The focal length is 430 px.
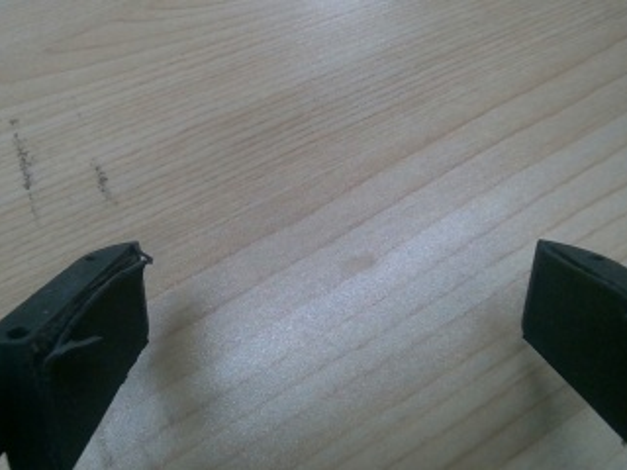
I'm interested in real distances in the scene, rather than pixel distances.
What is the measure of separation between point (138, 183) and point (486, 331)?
105mm

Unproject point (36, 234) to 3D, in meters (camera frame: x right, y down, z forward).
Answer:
(-0.080, 0.000, 0.118)

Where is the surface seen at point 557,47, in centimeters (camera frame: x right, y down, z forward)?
(8.0, -6.2, 14.4)

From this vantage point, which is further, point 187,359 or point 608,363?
point 187,359

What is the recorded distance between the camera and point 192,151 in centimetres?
12.9

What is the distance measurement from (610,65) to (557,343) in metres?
0.106

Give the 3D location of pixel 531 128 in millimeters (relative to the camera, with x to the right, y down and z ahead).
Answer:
(65, -32, 131)

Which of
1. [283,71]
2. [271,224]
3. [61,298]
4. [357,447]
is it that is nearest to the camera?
[61,298]

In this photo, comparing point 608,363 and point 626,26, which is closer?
point 608,363

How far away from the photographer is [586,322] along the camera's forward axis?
7.5 centimetres

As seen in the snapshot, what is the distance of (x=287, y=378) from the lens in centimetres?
10.3

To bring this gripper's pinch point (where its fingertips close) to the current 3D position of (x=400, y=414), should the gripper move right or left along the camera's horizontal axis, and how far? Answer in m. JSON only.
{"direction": "right", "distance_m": 0.017}

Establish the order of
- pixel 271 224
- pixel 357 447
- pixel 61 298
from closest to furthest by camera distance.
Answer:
1. pixel 61 298
2. pixel 357 447
3. pixel 271 224

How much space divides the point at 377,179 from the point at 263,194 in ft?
0.109

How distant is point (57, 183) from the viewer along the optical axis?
125mm

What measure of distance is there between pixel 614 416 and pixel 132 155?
0.132 m

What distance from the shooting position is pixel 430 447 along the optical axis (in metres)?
0.096

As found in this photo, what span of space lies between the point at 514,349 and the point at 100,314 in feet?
0.303

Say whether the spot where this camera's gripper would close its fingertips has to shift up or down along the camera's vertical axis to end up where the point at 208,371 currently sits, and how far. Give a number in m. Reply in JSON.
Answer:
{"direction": "down", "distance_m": 0.026}

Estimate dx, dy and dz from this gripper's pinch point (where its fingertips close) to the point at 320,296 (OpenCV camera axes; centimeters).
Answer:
(-0.1, 0.8, -0.3)

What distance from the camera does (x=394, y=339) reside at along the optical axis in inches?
4.18

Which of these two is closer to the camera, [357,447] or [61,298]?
[61,298]

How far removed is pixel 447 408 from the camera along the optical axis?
100mm

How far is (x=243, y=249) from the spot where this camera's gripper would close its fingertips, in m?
0.022

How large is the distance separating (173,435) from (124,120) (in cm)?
9.6

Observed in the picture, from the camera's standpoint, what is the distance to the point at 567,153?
0.127m

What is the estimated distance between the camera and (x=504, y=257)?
0.376 feet
